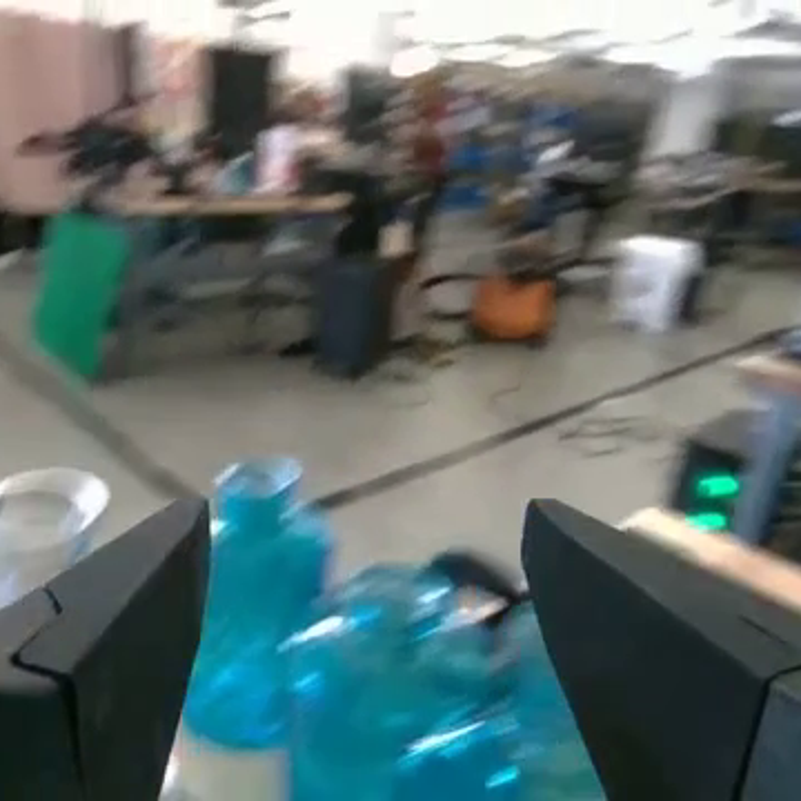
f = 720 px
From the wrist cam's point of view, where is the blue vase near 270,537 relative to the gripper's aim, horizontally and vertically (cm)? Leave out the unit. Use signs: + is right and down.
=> -2.6, +8.3
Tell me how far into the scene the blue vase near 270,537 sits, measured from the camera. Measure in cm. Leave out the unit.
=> 27.0
